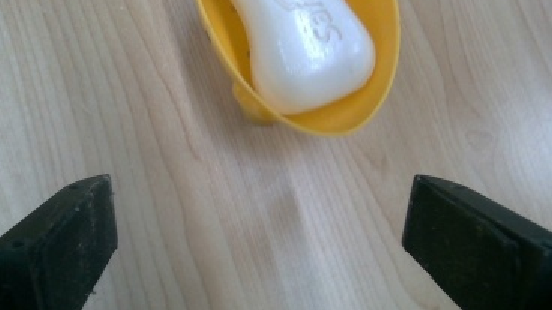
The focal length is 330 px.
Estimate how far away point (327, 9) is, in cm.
12.4
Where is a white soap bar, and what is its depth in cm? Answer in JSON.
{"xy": [312, 48], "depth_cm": 12.2}
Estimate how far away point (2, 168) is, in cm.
16.8
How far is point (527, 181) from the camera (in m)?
0.180
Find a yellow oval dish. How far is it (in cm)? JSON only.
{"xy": [342, 116], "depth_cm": 13.1}
